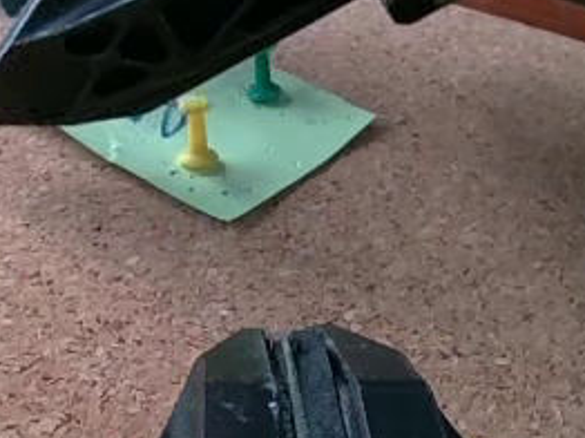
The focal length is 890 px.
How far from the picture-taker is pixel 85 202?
0.158 m

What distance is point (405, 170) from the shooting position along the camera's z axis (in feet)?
0.591

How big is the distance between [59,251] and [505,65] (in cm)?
12.9

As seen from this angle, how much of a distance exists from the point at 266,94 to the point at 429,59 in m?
0.051

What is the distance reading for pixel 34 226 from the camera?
15.0 centimetres

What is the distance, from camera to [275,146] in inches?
7.12

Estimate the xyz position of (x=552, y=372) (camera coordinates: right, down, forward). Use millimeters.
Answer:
(39, 24, 137)

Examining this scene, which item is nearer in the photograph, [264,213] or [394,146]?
[264,213]

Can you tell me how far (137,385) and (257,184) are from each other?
0.186 feet

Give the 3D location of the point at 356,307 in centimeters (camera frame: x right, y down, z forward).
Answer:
(1.0, 1.5, 14.3)

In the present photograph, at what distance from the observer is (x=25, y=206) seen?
15.5cm

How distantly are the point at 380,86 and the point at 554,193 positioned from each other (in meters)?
0.051

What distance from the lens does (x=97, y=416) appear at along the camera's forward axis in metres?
0.117

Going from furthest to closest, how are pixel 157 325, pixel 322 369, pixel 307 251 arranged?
pixel 307 251
pixel 157 325
pixel 322 369

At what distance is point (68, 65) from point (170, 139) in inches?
1.27

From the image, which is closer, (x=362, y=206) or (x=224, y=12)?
(x=224, y=12)

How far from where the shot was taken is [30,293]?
136 millimetres

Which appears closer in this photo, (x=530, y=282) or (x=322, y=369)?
(x=322, y=369)

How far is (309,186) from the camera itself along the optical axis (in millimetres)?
171

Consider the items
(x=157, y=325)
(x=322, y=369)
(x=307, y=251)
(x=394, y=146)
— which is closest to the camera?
(x=322, y=369)

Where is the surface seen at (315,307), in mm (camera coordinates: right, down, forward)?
(4, 14, 142)

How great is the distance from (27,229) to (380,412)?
0.094 m

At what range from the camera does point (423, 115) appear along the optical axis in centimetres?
20.1
